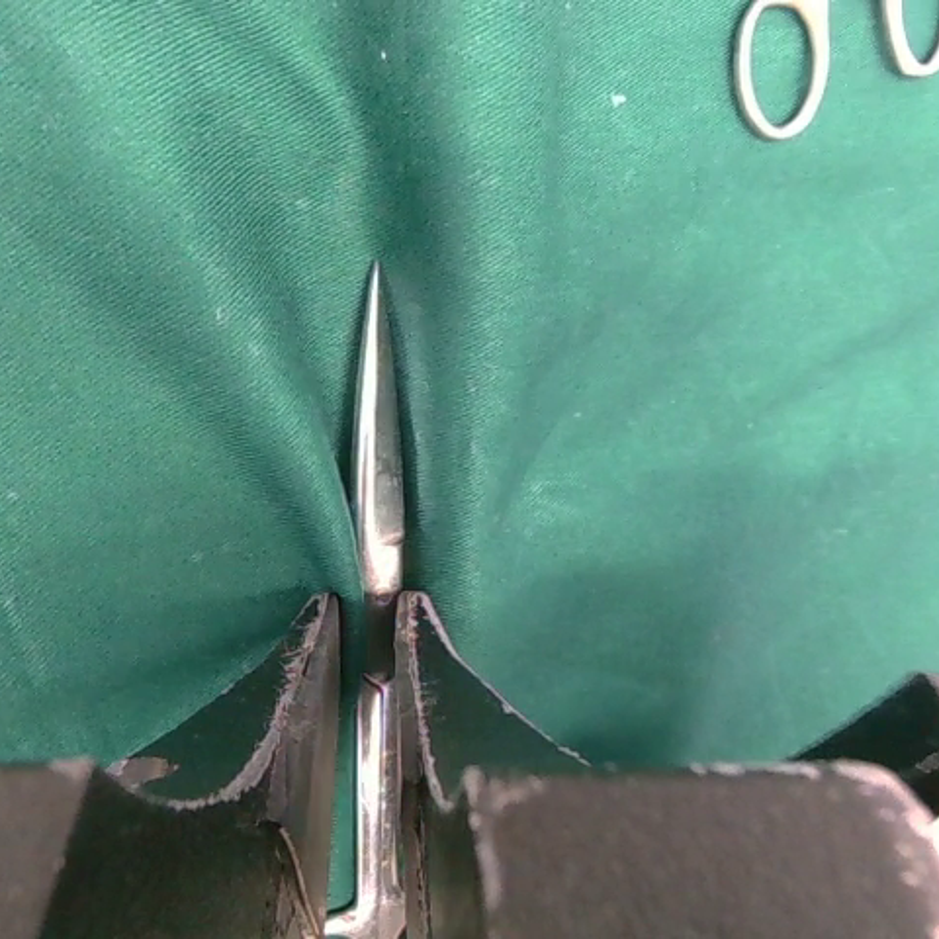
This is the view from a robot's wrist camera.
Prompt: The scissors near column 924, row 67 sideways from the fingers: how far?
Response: Right 4.8 inches.

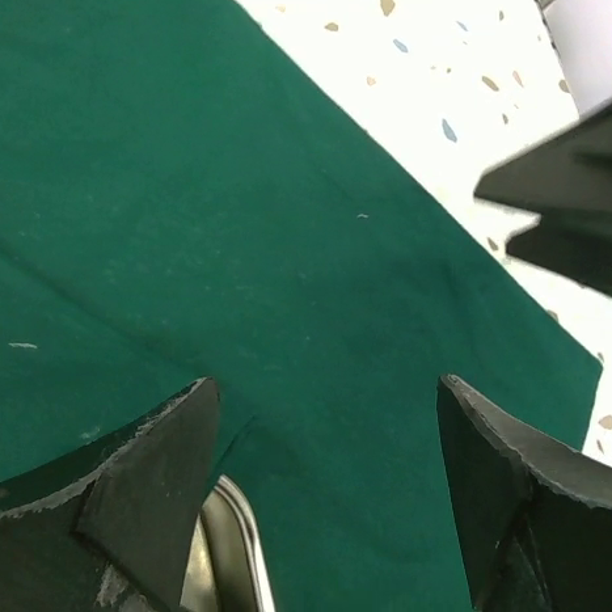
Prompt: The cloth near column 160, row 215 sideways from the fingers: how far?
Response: Left 3.3 inches.

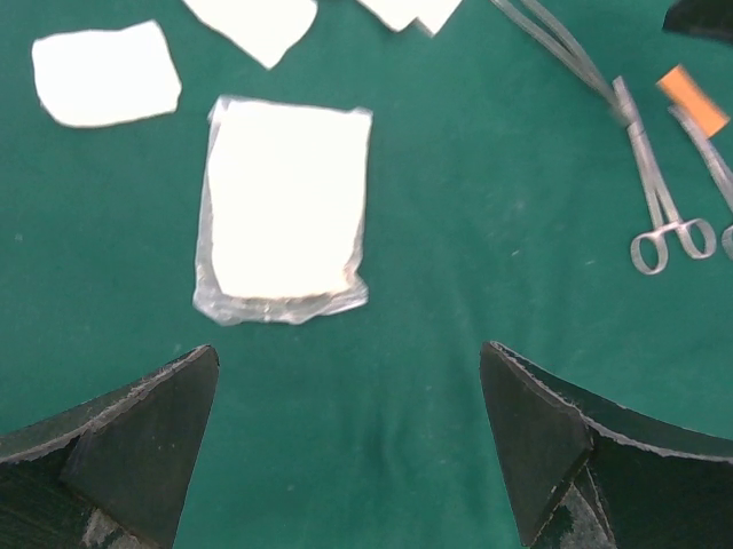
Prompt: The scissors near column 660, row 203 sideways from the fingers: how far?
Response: Right 8.3 inches.

